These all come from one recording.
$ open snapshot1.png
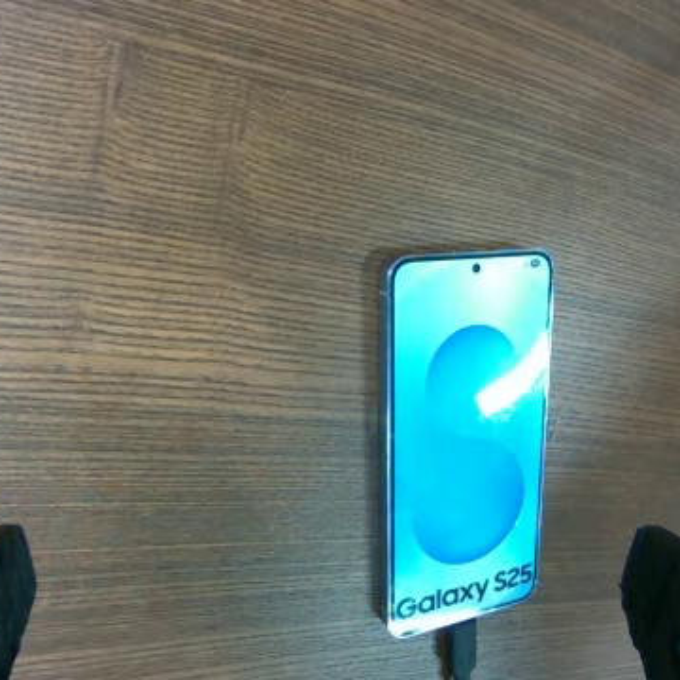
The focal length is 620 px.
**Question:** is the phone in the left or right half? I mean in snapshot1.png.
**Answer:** right

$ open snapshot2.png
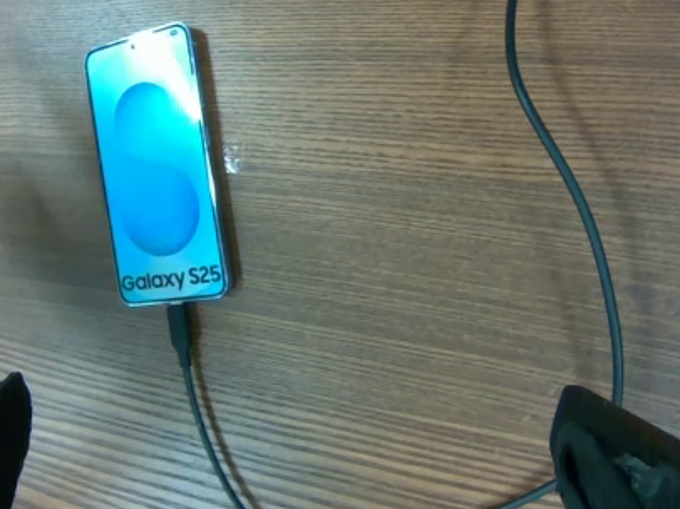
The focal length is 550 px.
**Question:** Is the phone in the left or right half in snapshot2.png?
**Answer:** left

